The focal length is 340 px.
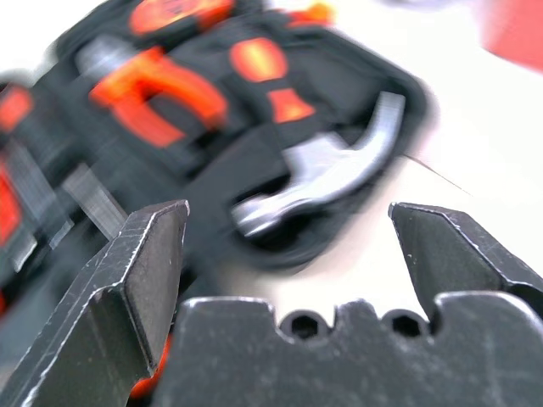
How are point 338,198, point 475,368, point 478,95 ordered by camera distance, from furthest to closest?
point 478,95, point 338,198, point 475,368

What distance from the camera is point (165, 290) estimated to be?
0.253ft

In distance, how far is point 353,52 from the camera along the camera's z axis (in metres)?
0.20

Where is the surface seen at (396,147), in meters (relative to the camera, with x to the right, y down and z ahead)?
(0.070, -0.030, 0.180)

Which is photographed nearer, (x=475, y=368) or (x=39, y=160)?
(x=475, y=368)

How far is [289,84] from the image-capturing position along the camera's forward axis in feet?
0.65

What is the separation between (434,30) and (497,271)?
24.6cm

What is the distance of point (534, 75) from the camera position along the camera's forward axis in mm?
213

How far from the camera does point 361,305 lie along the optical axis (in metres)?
0.05

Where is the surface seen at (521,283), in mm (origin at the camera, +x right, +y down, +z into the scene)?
(44, 14, 57)

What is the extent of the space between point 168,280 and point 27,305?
12.5 cm

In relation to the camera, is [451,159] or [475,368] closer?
[475,368]

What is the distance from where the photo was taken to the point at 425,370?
0.04 metres

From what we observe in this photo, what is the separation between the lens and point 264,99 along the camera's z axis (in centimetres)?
19.1

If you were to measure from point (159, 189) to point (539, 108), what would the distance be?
0.23m

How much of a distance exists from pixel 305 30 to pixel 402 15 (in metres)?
0.10

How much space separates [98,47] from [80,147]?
0.10 m

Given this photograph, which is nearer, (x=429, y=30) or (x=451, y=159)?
(x=451, y=159)

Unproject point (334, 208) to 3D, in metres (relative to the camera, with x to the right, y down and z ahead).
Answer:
(0.034, 0.002, 0.166)

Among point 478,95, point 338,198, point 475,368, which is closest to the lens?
point 475,368

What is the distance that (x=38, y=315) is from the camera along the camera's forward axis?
156 millimetres

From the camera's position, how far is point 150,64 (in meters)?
0.22
